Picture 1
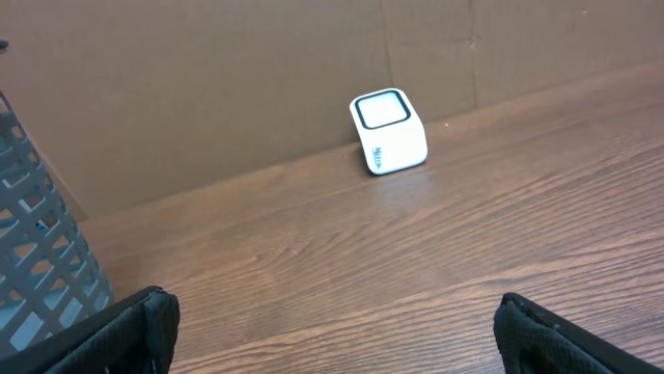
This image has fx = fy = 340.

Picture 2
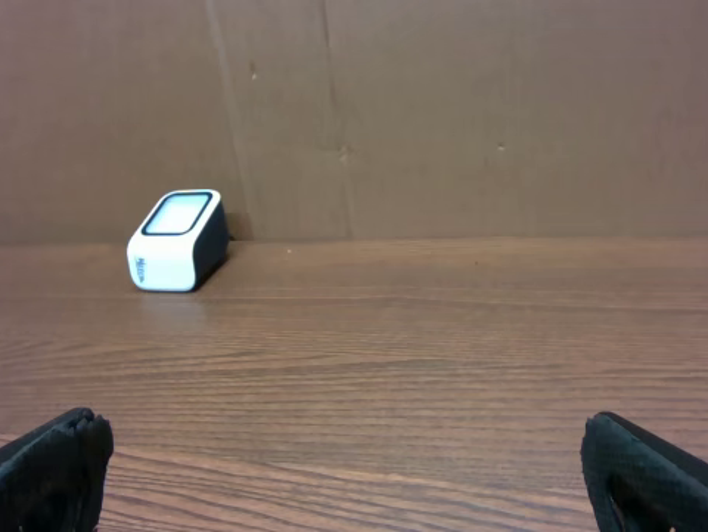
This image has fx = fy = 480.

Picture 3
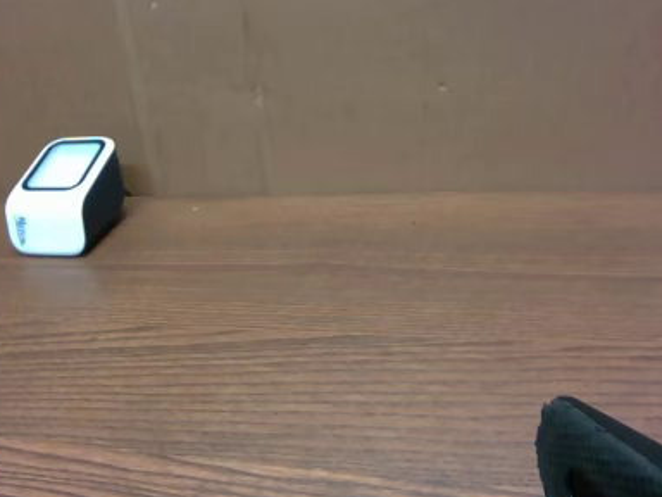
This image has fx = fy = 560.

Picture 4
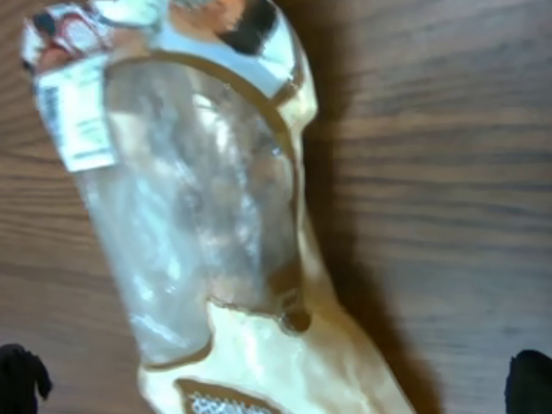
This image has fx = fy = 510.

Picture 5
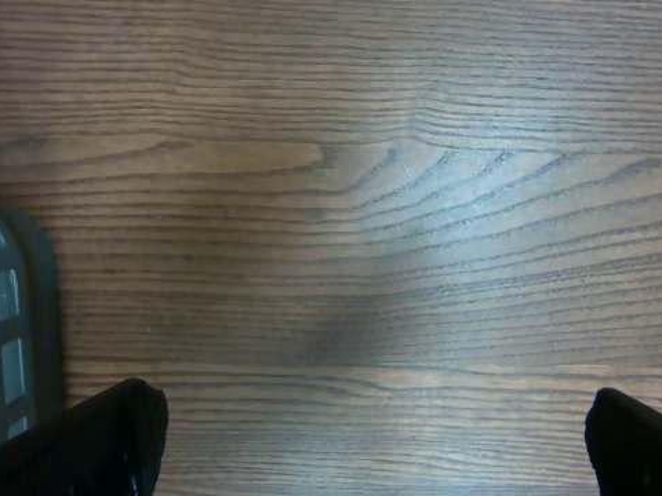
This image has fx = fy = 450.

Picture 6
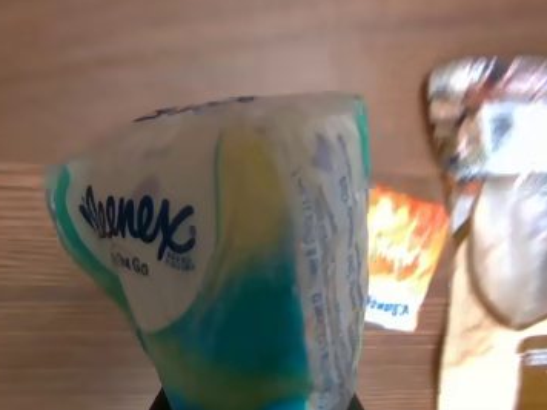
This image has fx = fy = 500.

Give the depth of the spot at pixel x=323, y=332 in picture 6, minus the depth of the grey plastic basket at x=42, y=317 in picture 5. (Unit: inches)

-6.8 inches

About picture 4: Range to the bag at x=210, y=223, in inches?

6.6 inches

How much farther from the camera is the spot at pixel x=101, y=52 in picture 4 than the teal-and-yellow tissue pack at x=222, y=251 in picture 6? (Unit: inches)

4.3 inches

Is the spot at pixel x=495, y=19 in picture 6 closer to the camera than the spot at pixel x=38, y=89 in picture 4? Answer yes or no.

no

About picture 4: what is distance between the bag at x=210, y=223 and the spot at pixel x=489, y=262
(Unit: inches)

3.6 inches

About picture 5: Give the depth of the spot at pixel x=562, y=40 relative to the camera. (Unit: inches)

9.1 inches

